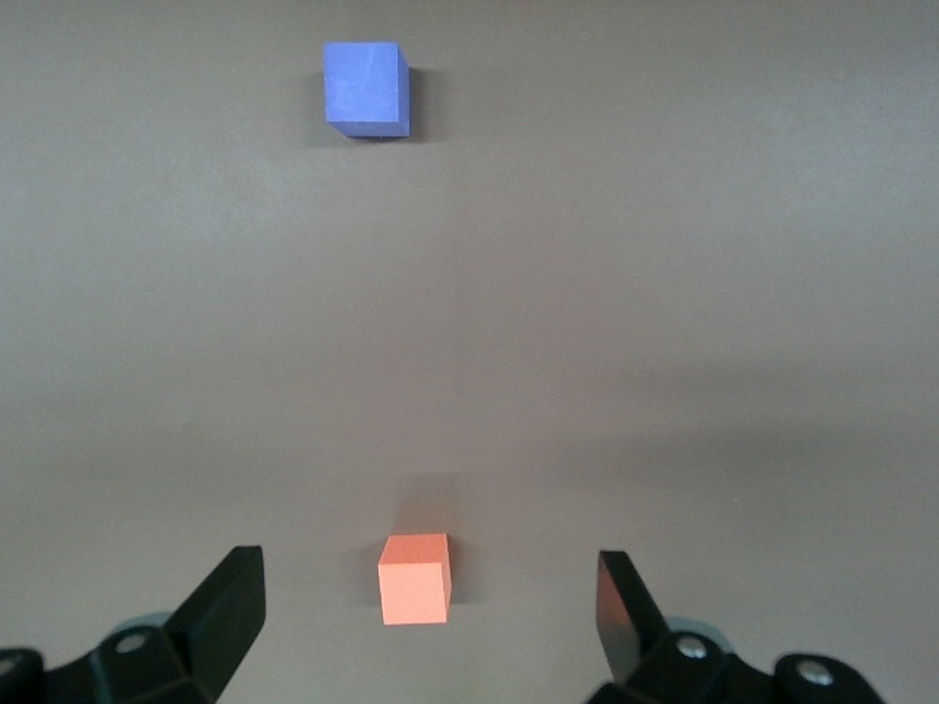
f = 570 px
Straight-line range from the fingertips to the blue block at (367,81): 40.2 centimetres.
